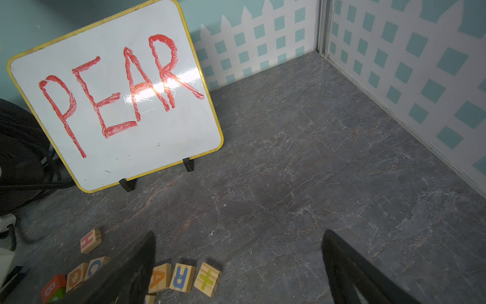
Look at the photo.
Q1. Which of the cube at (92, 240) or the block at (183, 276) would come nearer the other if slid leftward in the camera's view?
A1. The block.

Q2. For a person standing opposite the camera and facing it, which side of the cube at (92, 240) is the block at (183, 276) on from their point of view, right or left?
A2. Left.

